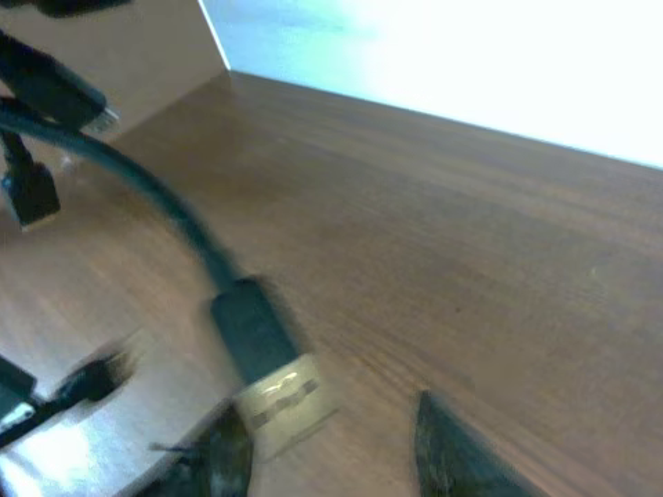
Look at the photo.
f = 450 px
Comparing the surface at <381, 65> and the surface at <625, 446>, the more distant object is the surface at <381, 65>.
Measured from the camera, the surface at <145, 298> is fifty-eight centimetres away.
In camera coordinates, the surface at <426, 290> has a depth of forty-nine centimetres.
The depth of the surface at <53, 43> is eighty centimetres.
The distance between the camera and the surface at <521, 285> comes out to forty-seven centimetres.
The range from the camera to the surface at <206, 286> is fifty-seven centimetres.
